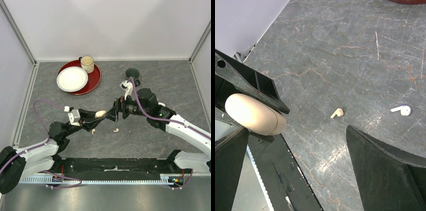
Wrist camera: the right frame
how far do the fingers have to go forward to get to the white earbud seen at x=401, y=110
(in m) About 0.107 metres, forward only.
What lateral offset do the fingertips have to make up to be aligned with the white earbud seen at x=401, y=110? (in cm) It comes to 18.3 centimetres to the right.
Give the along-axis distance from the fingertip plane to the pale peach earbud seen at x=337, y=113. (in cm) Something like 14.6 centimetres.
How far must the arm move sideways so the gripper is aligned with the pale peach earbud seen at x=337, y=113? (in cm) My estimate is 8.4 centimetres to the right.
